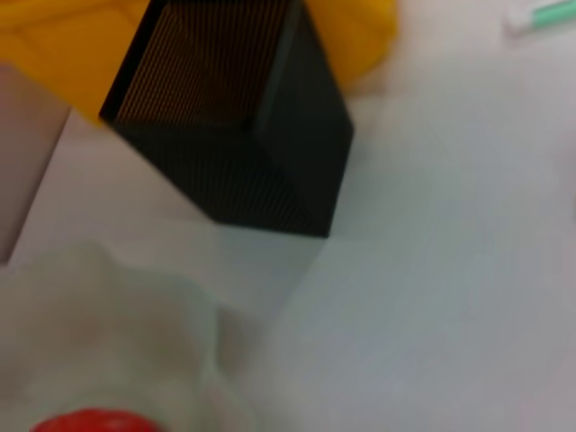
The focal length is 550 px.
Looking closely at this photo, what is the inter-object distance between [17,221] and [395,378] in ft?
0.868

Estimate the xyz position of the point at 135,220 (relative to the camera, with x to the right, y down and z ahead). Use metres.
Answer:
(-0.091, 0.001, 0.343)

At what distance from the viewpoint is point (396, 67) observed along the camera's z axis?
32.6 centimetres

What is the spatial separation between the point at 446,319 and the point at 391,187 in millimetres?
76

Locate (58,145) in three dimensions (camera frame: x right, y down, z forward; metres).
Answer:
(-0.159, -0.052, 0.393)

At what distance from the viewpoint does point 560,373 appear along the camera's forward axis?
0.232 m

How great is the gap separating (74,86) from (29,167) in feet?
0.250

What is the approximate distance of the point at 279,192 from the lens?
0.812 feet

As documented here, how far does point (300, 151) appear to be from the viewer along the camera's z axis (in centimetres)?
24.0

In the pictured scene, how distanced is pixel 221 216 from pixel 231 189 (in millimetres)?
47

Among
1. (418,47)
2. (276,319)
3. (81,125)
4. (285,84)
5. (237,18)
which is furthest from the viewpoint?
(81,125)

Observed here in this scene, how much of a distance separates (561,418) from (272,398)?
0.413 ft

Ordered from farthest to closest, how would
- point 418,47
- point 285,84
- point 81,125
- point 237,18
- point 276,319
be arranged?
point 81,125
point 418,47
point 276,319
point 237,18
point 285,84

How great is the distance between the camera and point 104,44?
11.58 inches

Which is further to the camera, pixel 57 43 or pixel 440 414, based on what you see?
pixel 57 43

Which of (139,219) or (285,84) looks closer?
(285,84)

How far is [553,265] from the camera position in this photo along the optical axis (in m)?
0.251

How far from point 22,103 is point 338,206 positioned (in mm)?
222

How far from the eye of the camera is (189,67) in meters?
0.260

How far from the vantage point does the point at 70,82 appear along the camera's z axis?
0.327 meters

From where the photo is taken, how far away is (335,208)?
0.980 feet

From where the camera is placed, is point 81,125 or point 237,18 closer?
point 237,18

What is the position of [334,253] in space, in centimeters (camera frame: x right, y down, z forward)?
(2.8, 1.8, 28.9)
